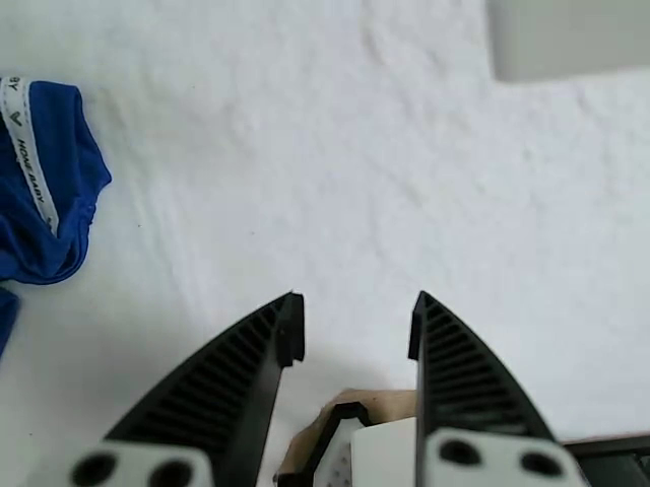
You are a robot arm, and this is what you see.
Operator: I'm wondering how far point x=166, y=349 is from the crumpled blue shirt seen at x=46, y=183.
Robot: 10.3 centimeters.
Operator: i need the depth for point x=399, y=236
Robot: 22.0 centimeters.
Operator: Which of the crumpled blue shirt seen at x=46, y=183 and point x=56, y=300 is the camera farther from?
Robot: Point x=56, y=300.
